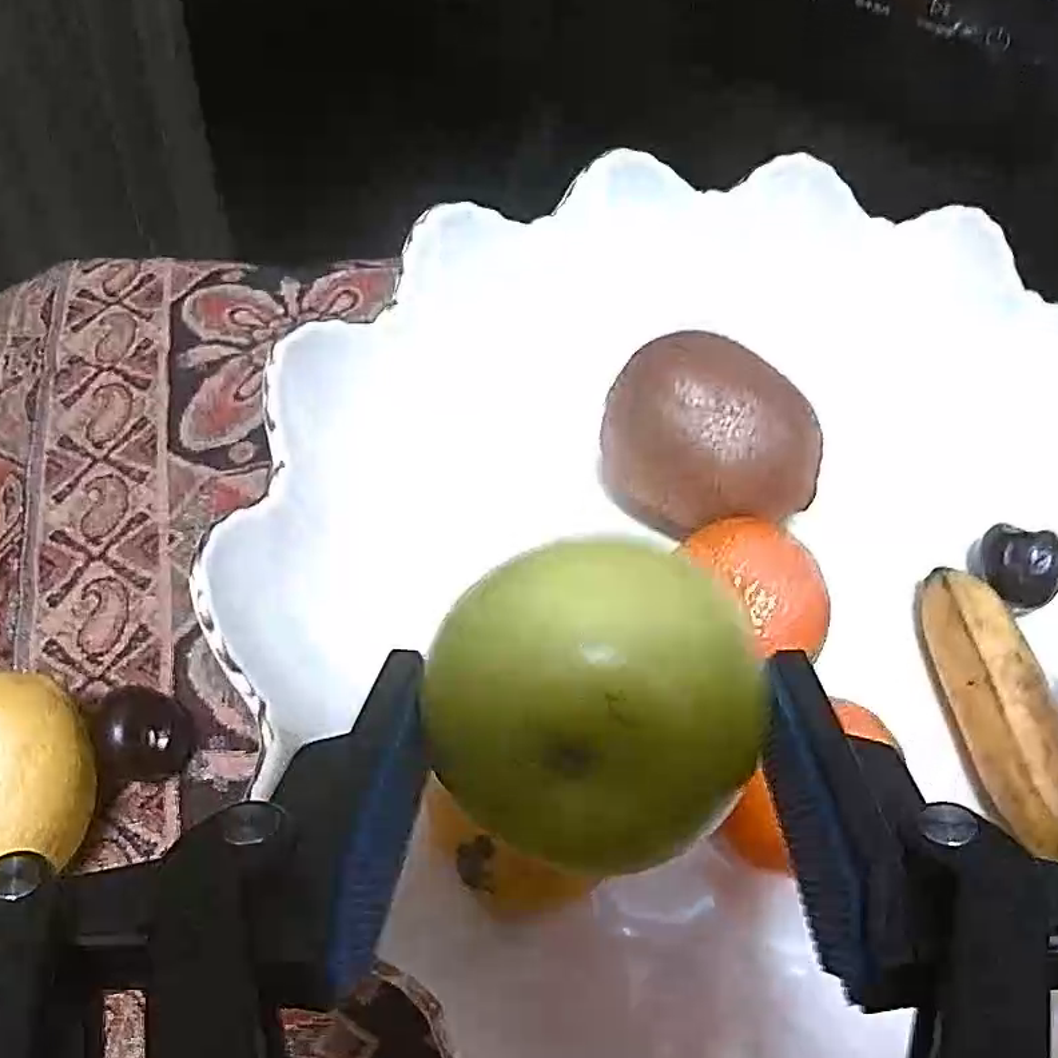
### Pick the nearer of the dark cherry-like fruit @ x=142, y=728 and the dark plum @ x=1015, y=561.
The dark cherry-like fruit.

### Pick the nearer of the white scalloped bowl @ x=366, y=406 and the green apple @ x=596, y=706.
The green apple.

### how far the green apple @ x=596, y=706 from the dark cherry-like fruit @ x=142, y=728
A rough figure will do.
15 cm.

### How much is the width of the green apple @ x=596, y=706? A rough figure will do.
4 cm.

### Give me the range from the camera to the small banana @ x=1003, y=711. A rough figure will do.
19 cm.

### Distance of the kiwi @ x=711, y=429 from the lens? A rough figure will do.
21 cm.

